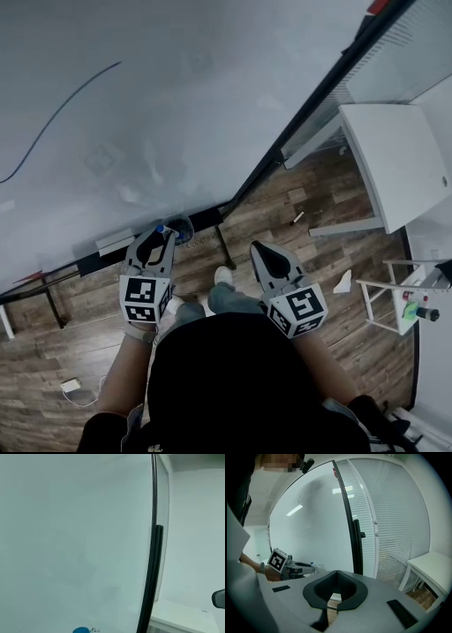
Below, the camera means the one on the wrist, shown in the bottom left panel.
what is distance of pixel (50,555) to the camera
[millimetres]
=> ~86 millimetres.
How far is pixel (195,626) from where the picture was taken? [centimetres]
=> ~66.7 centimetres.
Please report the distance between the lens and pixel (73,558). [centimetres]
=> ~10.4 centimetres.
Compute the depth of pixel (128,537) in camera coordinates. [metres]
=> ~0.190 metres.
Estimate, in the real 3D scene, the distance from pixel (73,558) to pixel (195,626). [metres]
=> ~0.945 metres.
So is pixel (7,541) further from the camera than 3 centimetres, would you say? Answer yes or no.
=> Yes.
